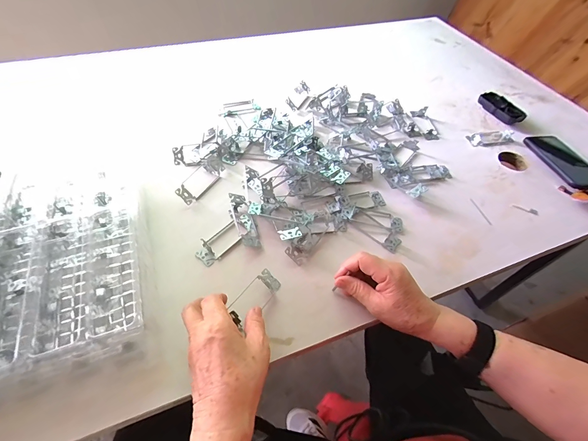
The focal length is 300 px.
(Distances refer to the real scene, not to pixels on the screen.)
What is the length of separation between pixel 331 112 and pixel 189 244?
16.62 inches

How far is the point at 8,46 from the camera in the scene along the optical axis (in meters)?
1.282

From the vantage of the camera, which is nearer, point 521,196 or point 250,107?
point 521,196

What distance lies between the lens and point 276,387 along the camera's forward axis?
1.008 metres

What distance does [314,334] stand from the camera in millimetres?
399

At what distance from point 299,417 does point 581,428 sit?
0.623 m

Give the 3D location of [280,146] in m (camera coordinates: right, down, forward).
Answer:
(-0.028, -0.148, 0.605)

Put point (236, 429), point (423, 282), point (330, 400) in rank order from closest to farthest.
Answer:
point (236, 429) → point (423, 282) → point (330, 400)

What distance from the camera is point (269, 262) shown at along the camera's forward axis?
1.503ft

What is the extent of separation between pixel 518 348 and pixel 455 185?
31.9 centimetres

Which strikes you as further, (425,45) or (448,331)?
(425,45)

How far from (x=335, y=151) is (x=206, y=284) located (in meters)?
0.337

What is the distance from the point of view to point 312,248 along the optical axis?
0.475 m

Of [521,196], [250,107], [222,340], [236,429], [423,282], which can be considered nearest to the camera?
[236,429]

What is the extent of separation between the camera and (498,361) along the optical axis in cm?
34.4

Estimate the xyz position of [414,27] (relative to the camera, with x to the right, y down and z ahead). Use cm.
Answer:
(41.2, -66.0, 102.9)

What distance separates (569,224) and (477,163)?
0.179 meters

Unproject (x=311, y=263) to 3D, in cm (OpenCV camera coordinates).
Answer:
(2.7, 6.6, 46.2)

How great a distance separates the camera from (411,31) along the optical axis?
3.432 ft

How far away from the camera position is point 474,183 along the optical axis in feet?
1.878

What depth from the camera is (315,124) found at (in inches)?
26.12

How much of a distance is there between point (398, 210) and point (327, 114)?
0.285 meters
